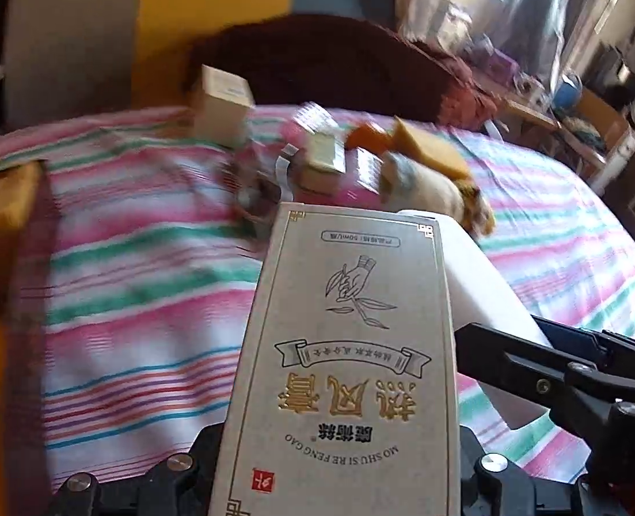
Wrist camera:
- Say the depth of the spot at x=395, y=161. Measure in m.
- 0.258 metres.
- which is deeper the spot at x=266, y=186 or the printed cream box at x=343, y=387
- The spot at x=266, y=186.
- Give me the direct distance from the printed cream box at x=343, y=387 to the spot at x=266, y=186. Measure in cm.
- 23.1 centimetres.
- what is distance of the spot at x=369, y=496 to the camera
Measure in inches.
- 2.3 inches.
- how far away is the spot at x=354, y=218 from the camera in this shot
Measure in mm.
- 106 millimetres.
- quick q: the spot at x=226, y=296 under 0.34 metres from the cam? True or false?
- True.
